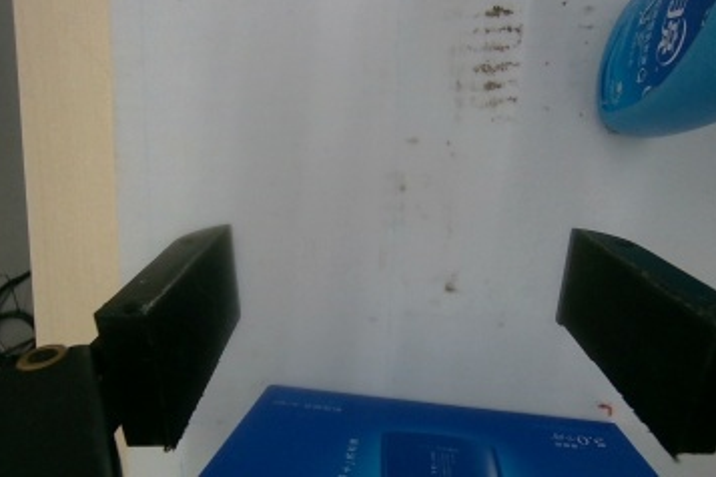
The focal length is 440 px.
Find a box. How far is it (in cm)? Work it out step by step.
Position in the image: (309, 433)
Edges: (235, 430), (618, 430)
Apparent span = 618 − 235 = 383 px
Physical span ≈ 24.8 cm
Depth = focal length × physical span / apparent span = 440 × 24.8 / 383 = 28.5 cm
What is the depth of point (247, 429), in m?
0.264
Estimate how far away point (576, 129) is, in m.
0.276
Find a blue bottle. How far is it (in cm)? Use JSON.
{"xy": [690, 69], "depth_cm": 18.2}
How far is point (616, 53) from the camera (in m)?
0.245
